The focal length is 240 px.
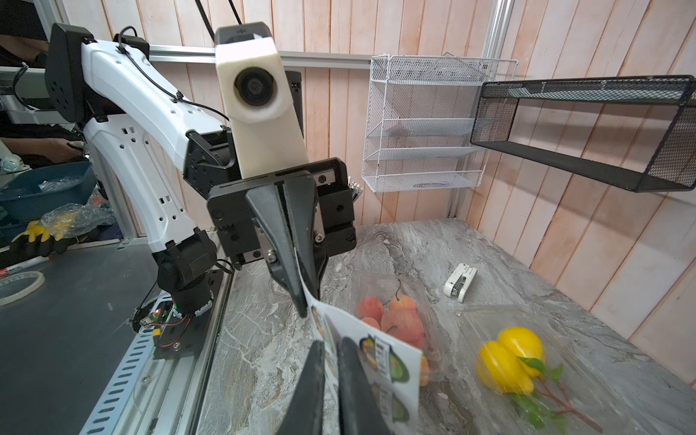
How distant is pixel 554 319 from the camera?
46.5 centimetres

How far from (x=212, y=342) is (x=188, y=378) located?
5.9 cm

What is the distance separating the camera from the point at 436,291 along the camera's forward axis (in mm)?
528

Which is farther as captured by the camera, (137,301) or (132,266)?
(132,266)

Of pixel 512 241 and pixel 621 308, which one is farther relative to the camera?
pixel 512 241

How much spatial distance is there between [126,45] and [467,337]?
2.154 ft

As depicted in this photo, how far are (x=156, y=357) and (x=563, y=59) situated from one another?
37.58 inches

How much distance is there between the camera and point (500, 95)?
557mm

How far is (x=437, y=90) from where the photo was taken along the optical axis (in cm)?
69.9

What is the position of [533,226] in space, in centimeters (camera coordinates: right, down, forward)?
(50.7, 2.8, 61.6)

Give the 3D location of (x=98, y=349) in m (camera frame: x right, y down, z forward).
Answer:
(-0.391, 0.210, 0.404)

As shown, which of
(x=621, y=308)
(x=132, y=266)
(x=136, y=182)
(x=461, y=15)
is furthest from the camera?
(x=461, y=15)

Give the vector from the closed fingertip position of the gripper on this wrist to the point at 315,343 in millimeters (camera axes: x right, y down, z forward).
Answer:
(-7, -6, -4)

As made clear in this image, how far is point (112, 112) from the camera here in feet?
1.138

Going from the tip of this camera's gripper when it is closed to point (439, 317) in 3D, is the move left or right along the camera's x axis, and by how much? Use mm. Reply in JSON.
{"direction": "right", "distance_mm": 204}

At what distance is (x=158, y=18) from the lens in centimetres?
55.6

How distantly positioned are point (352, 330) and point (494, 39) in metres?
0.864

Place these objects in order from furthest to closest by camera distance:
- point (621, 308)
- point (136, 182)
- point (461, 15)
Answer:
point (461, 15), point (621, 308), point (136, 182)

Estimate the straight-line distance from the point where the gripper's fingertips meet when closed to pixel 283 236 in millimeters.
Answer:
63

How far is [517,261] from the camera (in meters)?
0.623

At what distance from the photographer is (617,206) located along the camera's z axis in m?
0.461

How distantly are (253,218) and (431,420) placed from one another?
1.141ft

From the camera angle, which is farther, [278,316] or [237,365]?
[278,316]

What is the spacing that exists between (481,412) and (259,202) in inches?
15.65

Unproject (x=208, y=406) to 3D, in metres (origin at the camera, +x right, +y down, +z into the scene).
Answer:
(-0.172, 0.246, 0.334)

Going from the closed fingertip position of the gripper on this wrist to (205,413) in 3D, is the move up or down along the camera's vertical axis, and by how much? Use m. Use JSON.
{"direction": "down", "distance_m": 0.199}

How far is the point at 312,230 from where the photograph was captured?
0.141 metres
